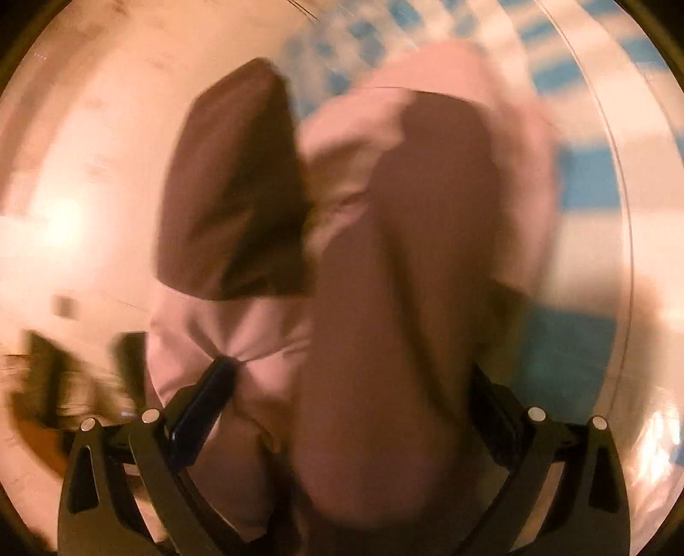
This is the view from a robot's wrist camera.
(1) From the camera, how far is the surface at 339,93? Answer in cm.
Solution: Roughly 45.9 centimeters.
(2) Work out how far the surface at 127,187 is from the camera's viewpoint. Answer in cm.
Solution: Roughly 63.2 centimeters.
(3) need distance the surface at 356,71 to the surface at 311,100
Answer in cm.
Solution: Roughly 13.7 centimeters.
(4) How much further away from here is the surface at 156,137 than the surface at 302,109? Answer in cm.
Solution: Roughly 11.7 centimeters.
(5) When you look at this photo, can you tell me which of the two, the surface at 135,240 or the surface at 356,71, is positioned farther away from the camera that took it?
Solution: The surface at 135,240.
